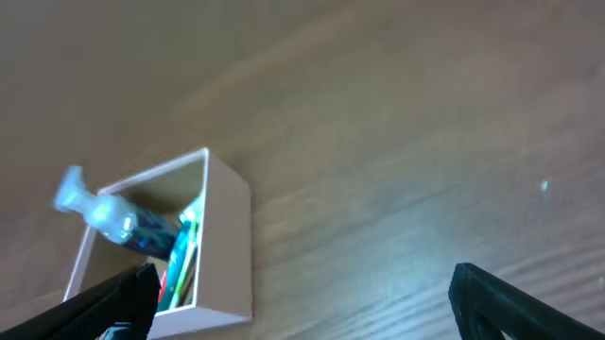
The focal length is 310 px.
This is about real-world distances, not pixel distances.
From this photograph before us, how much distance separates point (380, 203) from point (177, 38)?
49.6 centimetres

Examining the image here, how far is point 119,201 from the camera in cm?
37.4

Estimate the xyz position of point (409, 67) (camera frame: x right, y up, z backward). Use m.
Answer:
(0.163, 0.151, -0.454)

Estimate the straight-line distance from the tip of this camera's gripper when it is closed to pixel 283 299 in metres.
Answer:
0.281

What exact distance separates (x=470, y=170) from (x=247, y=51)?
19.25 inches

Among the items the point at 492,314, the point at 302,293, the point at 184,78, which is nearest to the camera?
the point at 492,314

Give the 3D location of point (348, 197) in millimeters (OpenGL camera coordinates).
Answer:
(61, -36, -384)

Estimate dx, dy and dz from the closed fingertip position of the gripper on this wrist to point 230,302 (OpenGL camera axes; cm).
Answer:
(-7.3, -10.6, -22.6)

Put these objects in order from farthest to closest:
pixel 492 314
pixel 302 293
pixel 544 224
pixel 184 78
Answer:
1. pixel 184 78
2. pixel 302 293
3. pixel 544 224
4. pixel 492 314

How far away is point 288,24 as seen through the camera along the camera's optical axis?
60.9 centimetres

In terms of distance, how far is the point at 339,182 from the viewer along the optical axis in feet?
1.314

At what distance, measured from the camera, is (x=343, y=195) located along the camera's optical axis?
389 millimetres

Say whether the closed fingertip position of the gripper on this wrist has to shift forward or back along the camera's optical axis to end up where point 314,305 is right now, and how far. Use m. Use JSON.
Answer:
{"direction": "forward", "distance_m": 0.238}

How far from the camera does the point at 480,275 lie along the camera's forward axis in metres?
0.080

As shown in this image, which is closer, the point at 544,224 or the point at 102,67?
the point at 544,224

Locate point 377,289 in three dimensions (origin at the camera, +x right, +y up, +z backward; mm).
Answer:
(80, -125, -316)

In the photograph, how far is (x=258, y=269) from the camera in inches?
15.04

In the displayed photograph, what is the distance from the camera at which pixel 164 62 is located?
2.036ft

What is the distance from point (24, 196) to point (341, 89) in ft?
2.598

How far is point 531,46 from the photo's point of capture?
0.389 m

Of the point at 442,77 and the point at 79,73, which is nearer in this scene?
the point at 442,77

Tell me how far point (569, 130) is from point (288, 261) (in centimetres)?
33.9

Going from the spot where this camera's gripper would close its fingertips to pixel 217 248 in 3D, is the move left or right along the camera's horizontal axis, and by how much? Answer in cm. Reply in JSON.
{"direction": "left", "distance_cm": 8.8}

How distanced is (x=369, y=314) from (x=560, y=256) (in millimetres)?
180

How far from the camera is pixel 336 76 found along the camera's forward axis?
19.95 inches

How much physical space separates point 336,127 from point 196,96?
0.349 metres

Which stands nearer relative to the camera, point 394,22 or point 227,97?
point 394,22
